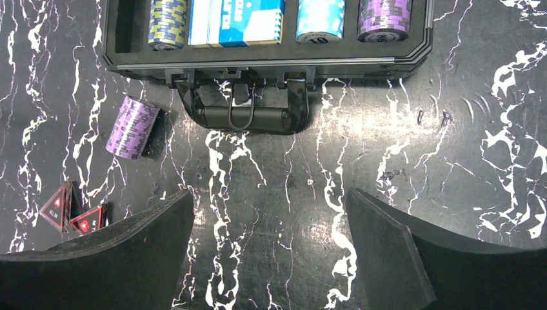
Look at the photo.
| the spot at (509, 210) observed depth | 9.4 in. |
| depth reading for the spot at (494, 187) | 9.6 in. |
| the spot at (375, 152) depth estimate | 10.8 in. |
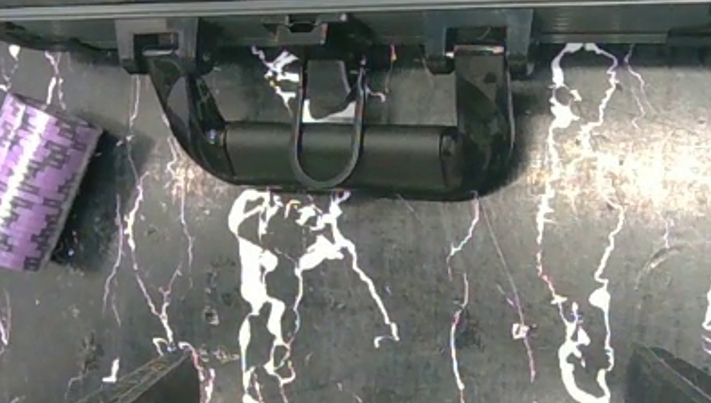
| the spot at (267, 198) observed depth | 13.0 in. |
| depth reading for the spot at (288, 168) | 12.1 in. |
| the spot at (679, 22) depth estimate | 9.6 in. |
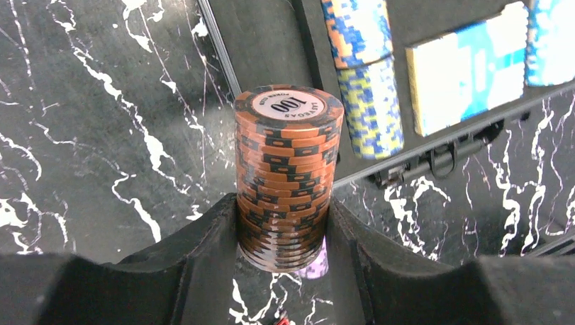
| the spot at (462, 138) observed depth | 11.5 in. |
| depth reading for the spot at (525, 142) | 13.7 in. |
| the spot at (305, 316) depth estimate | 14.1 in. |
